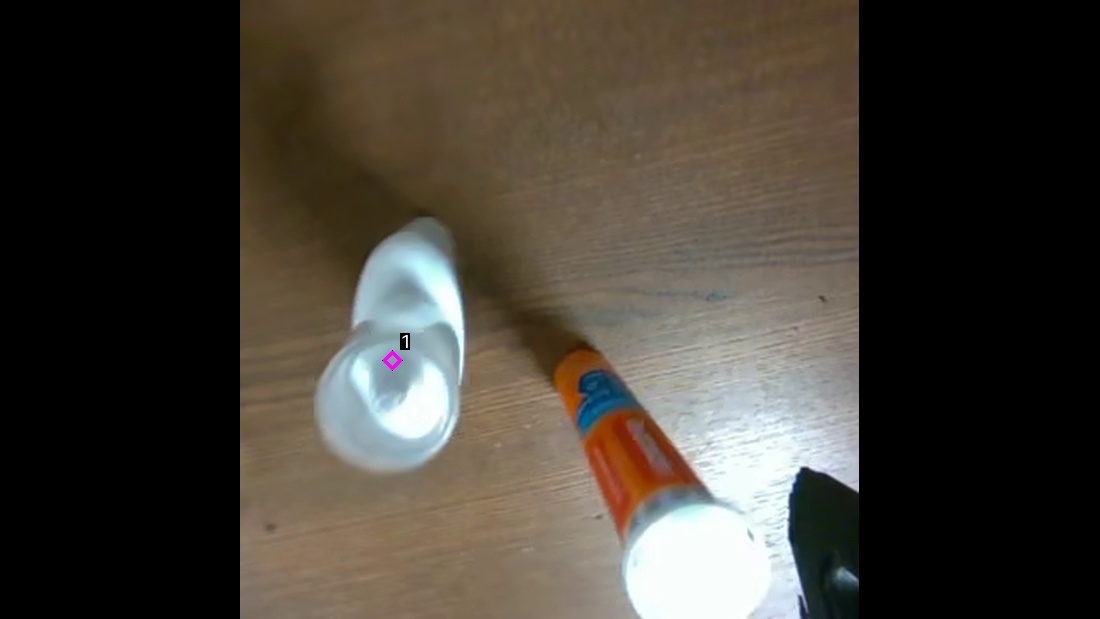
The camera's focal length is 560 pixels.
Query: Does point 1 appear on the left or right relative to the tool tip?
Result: left
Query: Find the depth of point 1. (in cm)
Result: about 14.3 centimeters
